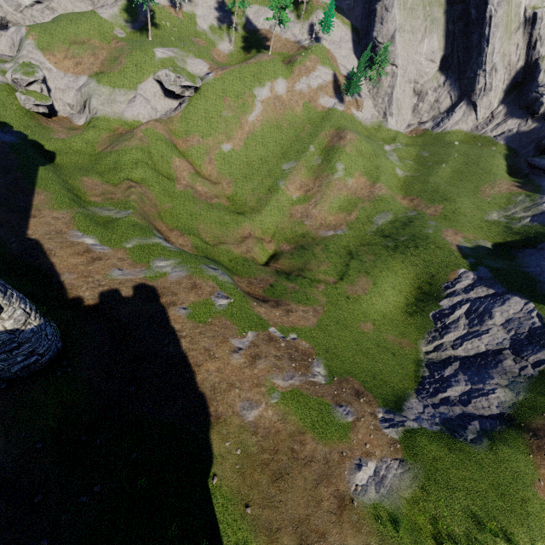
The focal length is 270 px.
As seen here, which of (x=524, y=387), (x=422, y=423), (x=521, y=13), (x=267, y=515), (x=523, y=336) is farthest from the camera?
(x=521, y=13)

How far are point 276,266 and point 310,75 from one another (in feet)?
144

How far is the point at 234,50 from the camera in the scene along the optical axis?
194 ft

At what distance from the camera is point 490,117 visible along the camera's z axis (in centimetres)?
5691

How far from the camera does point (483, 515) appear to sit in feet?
51.9

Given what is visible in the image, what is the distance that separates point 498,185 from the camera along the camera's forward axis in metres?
47.8

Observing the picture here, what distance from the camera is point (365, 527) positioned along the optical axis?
14391 mm

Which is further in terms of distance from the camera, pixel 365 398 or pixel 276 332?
pixel 276 332

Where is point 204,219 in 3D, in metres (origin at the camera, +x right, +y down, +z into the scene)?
(-9.65, -7.59, 38.84)

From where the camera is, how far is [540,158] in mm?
48281

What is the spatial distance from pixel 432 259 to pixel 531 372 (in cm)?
1653

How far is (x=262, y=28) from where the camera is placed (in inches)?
2381

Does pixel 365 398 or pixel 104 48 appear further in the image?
pixel 104 48

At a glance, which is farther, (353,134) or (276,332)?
(353,134)

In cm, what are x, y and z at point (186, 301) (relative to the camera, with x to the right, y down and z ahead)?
(-735, 245, 2341)

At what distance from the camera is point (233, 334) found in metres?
22.3

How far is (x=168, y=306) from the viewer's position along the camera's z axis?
887 inches

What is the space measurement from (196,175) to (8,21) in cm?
4614

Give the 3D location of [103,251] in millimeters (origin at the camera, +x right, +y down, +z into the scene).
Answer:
(-15624, -1928, 25188)

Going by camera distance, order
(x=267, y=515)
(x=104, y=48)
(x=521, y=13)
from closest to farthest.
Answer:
(x=267, y=515), (x=104, y=48), (x=521, y=13)

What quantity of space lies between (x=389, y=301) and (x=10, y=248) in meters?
38.6

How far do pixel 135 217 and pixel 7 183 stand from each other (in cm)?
1261

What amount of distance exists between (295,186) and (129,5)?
154ft
